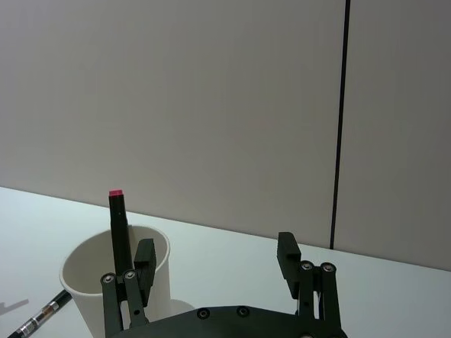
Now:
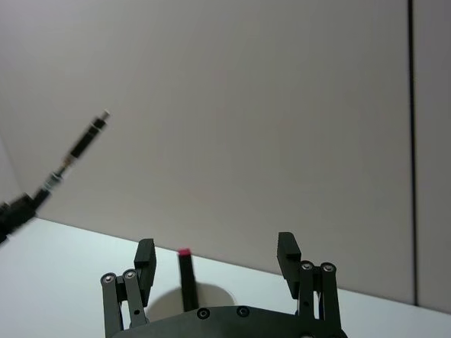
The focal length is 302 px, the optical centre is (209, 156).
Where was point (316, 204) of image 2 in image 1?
[251, 156]
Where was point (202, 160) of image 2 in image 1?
[140, 110]
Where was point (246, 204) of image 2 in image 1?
[183, 157]
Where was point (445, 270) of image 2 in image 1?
[356, 215]
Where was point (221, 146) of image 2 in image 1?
[161, 95]
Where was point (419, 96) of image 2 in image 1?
[350, 50]
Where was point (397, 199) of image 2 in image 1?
[323, 150]
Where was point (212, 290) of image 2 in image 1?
[144, 232]
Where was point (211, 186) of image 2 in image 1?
[149, 138]
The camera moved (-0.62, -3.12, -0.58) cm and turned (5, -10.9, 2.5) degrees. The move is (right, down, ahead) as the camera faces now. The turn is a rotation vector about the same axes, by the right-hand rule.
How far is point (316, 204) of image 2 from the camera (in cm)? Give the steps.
Same point in image 1: (251, 156)
Lens distortion: small
Corrected for the turn = (251, 156) rotated by (-5, 10.9, -2.5) degrees = (313, 180)
Parallax in y = 180 - 204 = -24 px
Pixels from centre = 180 - 156 = 24 px
Depth = (focal length * move down - pixels from centre * move ahead) / parallax = (302 * (-3.12) - 24 * (-0.58)) / (-24) = (-942.24 - (-13.92)) / (-24) = -928.32 / (-24) = 38.7 cm
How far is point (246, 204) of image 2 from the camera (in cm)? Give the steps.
Same point in image 1: (183, 157)
Lens distortion: small
Corrected for the turn = (183, 157) rotated by (-5, 10.9, -2.5) degrees = (241, 183)
Parallax in y = 183 - 204 = -21 px
Pixels from centre = 183 - 156 = 27 px
Depth = (focal length * move down - pixels from centre * move ahead) / parallax = (302 * (-3.12) - 27 * (-0.58)) / (-21) = (-942.24 - (-15.66)) / (-21) = -926.58 / (-21) = 44.1 cm
